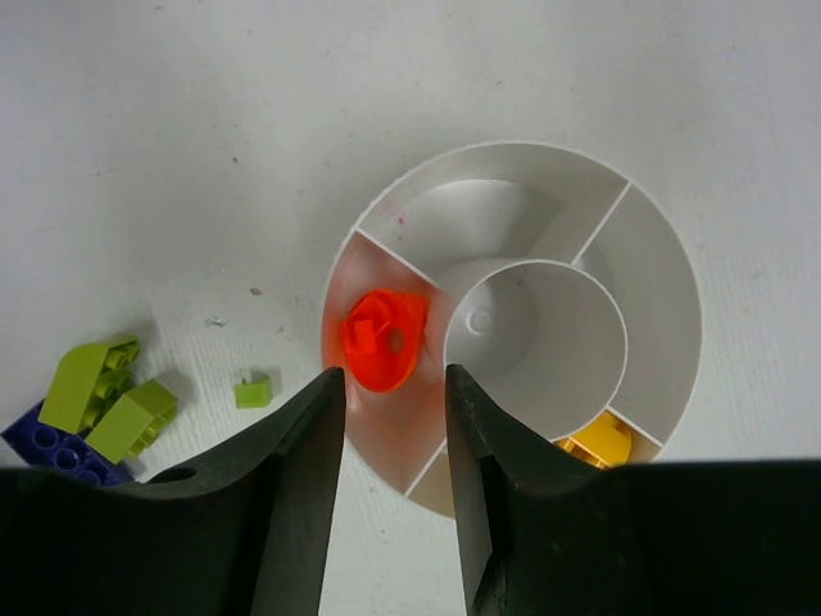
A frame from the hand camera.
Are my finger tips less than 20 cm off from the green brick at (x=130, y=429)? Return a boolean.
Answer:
true
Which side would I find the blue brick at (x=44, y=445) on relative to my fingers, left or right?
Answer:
left
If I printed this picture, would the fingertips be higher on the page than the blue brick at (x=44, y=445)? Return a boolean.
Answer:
true
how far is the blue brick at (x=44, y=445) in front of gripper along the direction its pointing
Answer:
3.5 cm
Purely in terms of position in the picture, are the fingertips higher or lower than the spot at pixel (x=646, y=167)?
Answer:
lower
